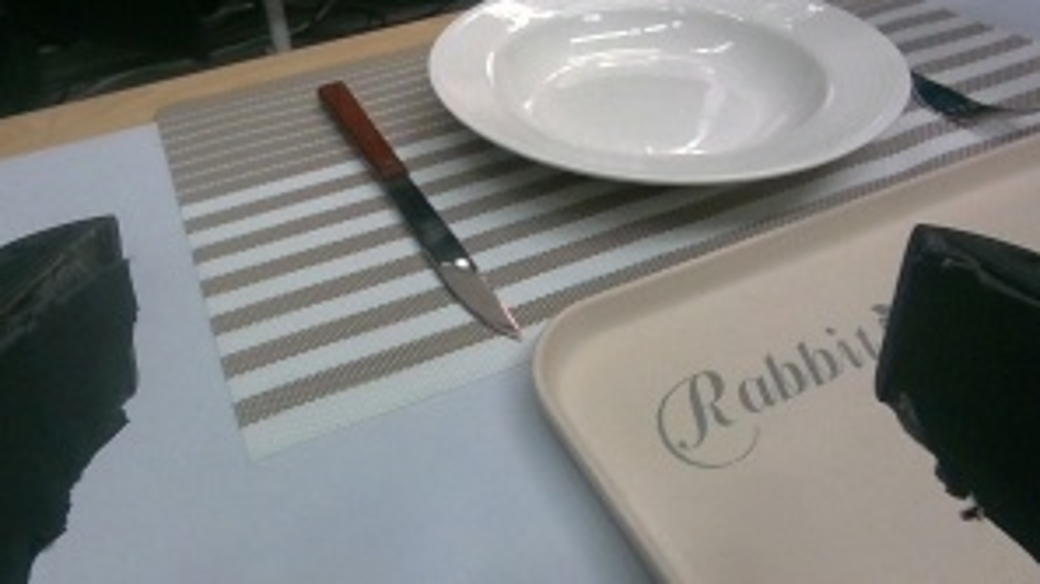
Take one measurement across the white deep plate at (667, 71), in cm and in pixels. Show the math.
Actual size ≈ 20.8 cm
Edge pixels: (428, 78), (912, 78)
Size in pixels = 912 − 428 = 484 px
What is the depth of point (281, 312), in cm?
28.6
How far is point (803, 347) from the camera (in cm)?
25.0
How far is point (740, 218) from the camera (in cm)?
31.1
